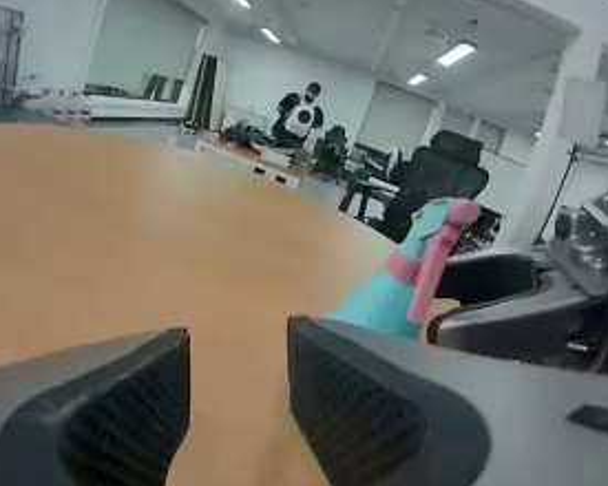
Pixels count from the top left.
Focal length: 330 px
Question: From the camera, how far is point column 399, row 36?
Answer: approximately 4.1 m

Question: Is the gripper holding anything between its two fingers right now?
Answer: No, there is nothing held between the gripper's fingers.

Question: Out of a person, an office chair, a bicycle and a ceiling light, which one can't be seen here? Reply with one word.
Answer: Bicycle

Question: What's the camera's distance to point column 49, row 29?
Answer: approximately 2.6 m

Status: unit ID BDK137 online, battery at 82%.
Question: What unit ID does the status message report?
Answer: The status message reports unit ID BDK137.

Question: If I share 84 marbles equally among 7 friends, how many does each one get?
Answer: Each friend gets 12 marbles.

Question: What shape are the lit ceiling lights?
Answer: Long and narrow

